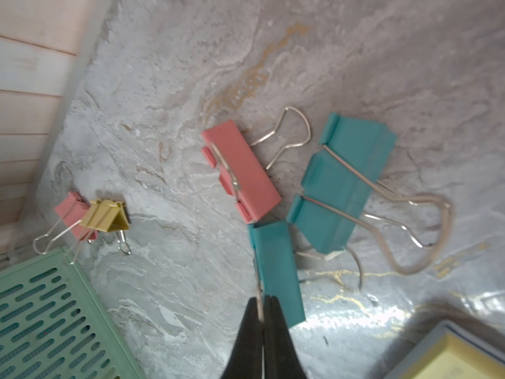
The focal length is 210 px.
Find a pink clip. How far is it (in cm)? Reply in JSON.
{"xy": [241, 170], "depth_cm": 11.1}
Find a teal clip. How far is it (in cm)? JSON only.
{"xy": [279, 272], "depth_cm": 11.2}
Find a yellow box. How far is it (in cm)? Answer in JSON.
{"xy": [459, 357], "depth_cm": 8.5}
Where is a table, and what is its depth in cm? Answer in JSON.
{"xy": [400, 65], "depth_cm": 8.2}
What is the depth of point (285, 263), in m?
0.113
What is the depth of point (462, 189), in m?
0.082
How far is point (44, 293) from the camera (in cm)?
26.5
